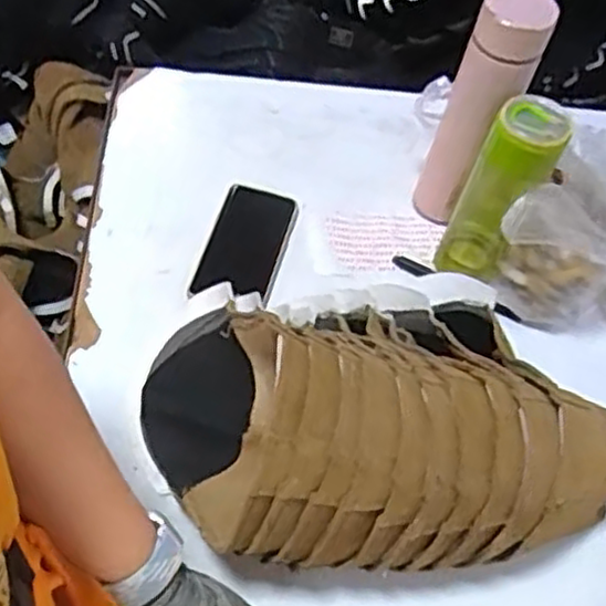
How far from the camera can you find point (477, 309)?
705 mm

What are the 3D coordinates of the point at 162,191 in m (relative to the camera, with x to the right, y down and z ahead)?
(-0.160, -0.122, 0.885)

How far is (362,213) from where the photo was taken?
0.896 meters

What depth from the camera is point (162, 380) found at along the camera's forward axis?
67.5 cm

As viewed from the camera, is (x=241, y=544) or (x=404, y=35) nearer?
(x=241, y=544)

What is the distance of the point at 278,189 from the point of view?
89.2 centimetres

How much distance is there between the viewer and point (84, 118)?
61.18 inches

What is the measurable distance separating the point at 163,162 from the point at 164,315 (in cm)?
23.8

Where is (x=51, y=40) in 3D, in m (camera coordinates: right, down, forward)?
(-0.562, -0.572, 1.776)

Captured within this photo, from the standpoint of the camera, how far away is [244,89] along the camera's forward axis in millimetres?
1009

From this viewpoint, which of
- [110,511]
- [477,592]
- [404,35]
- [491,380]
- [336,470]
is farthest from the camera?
[404,35]

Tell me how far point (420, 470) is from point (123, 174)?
0.531 metres

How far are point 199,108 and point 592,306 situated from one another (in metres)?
0.507

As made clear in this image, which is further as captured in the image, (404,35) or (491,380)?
(404,35)

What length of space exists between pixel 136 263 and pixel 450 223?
0.349 m

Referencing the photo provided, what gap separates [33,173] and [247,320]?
1388 mm

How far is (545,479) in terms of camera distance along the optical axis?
574 mm

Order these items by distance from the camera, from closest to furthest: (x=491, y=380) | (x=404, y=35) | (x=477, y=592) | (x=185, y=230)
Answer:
1. (x=491, y=380)
2. (x=477, y=592)
3. (x=185, y=230)
4. (x=404, y=35)

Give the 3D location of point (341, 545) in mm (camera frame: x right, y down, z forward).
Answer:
(28, 177, 546)

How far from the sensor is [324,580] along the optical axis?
0.622 m

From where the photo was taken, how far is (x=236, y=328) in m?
0.603

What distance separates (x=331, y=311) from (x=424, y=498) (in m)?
0.192
